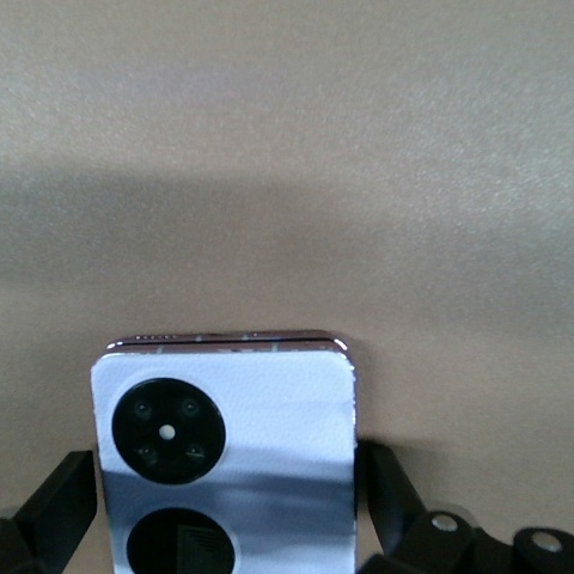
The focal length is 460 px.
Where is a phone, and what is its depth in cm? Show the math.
Location: (226, 431)
Edge pixels: (99, 452), (353, 452)
Apparent span = 353 - 99 = 254 px
Physical span ~ 7.0 cm
Distance from the camera = focal length * physical span / apparent span = 460 * 7.0 / 254 = 12.7 cm
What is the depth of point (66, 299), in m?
0.14
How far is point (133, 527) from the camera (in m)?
0.13
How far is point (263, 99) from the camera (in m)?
0.12
